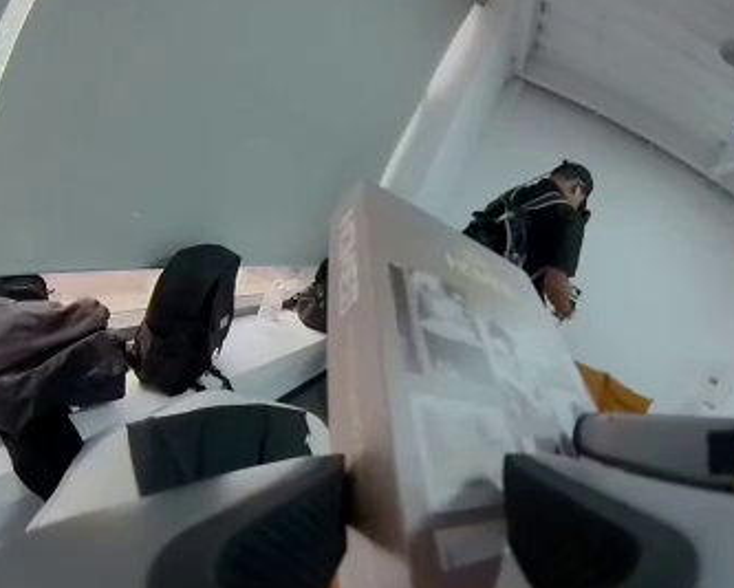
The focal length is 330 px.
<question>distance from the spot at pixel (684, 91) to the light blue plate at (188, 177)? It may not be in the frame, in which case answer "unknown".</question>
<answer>unknown</answer>
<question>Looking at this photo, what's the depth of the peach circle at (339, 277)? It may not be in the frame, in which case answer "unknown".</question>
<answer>unknown</answer>
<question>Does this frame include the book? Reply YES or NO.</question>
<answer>YES</answer>
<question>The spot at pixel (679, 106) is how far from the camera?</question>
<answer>1.73 meters</answer>
